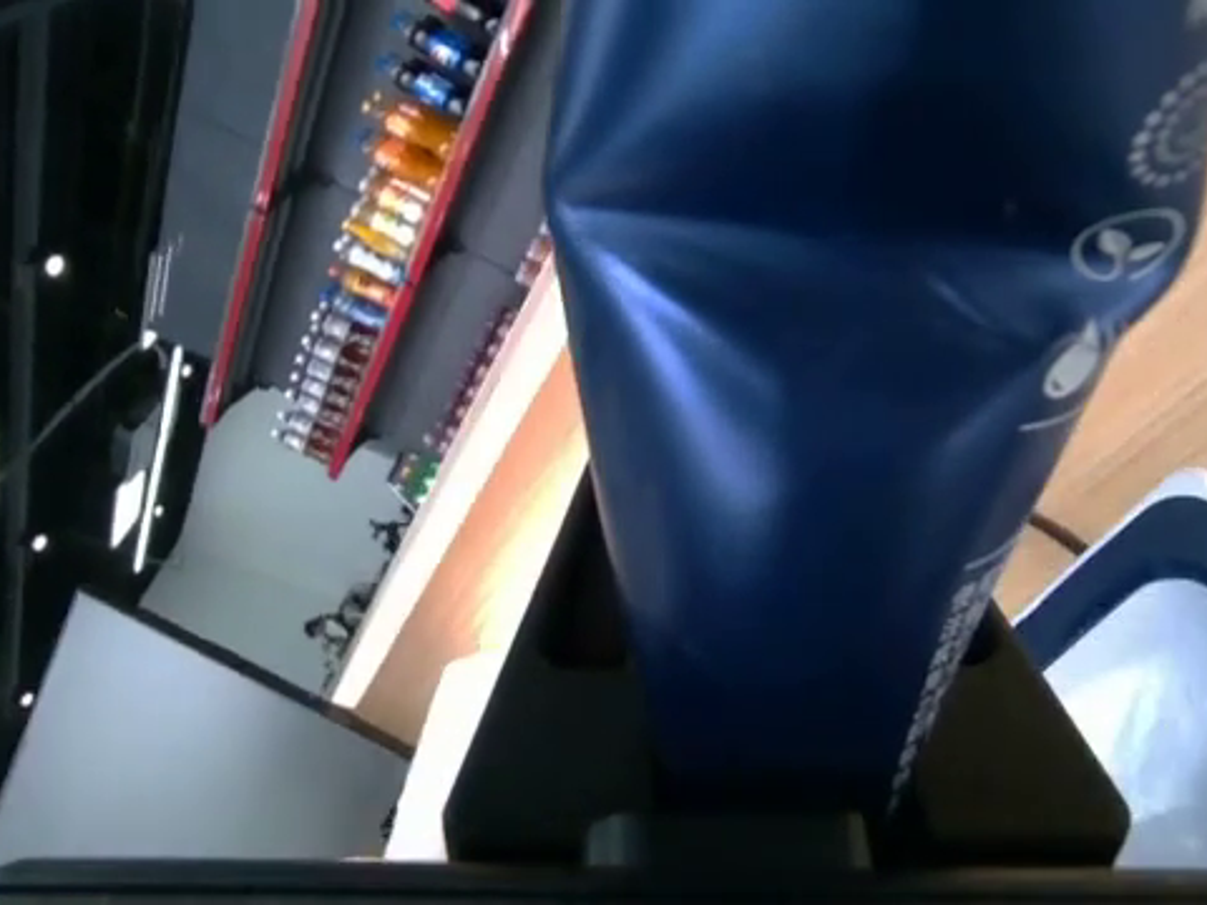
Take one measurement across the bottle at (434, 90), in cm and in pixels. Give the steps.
Actual span ≈ 21.1 cm
Edges: (384, 57), (463, 110)
Span in the image = √((463 - 384)² + (110 - 57)²) = 95 px
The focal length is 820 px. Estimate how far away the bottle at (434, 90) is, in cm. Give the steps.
Distance = focal length × actual span / span in the image = 820 × 21.1 / 95 = 182.1 cm
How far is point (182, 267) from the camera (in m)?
2.144
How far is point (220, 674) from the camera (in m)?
0.609
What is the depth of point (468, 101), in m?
1.857
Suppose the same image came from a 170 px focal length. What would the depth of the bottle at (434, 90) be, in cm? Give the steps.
Distance = focal length × actual span / span in the image = 170 × 21.1 / 95 = 37.8 cm
